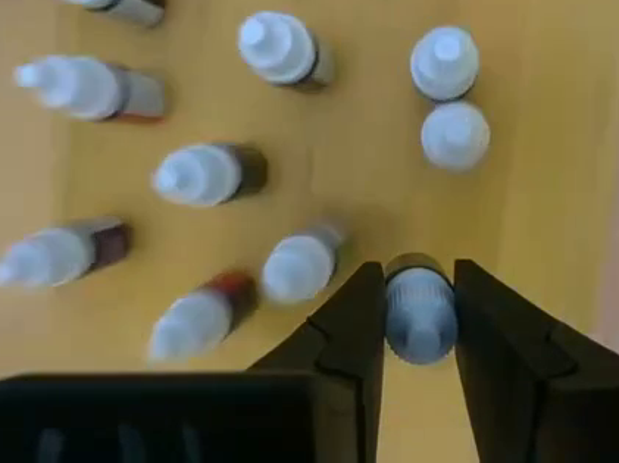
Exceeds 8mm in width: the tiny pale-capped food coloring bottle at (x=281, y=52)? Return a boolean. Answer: true
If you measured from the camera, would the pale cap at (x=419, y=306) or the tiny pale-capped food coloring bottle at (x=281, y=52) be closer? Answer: Going with the pale cap.
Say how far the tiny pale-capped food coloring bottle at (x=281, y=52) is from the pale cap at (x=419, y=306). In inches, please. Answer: ~3in
